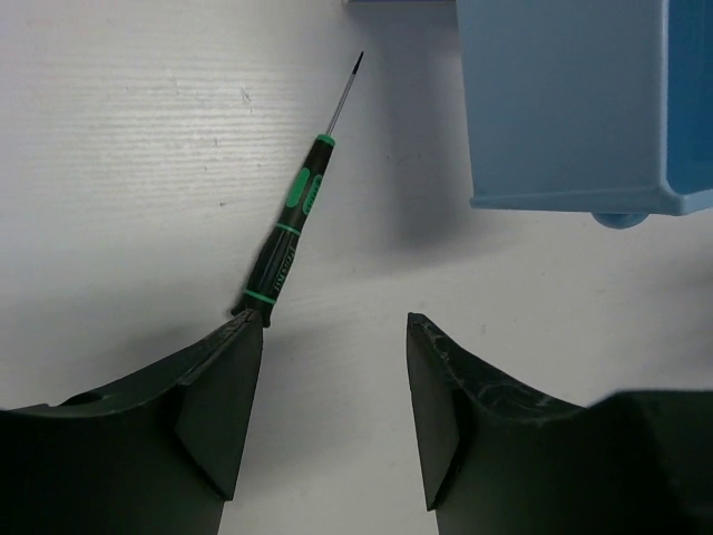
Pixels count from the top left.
Operator: Which one is more distant from the lens: the point at <264, 184> or the point at <466, 23>?
Robot: the point at <264, 184>
Operator: Can you estimate how far the point at <224, 394> is from the point at <128, 271>?
Robot: 4.6 in
Operator: I'd like the distance from the camera to the point at <84, 291>.
Robot: 7.6 in
Operator: Find the distance between the point at <264, 184> and the point at <67, 180>.
Robot: 3.3 in
Operator: How far is the point at <84, 291> located from the point at <696, 40>?
Robot: 10.3 in
Operator: Relative to the point at <224, 394>, how far back does the point at <128, 271> sit?
Robot: 3.6 in
Operator: am i right that the point at <696, 40> is further from camera than the point at <67, 180>
True or false?
Robot: false
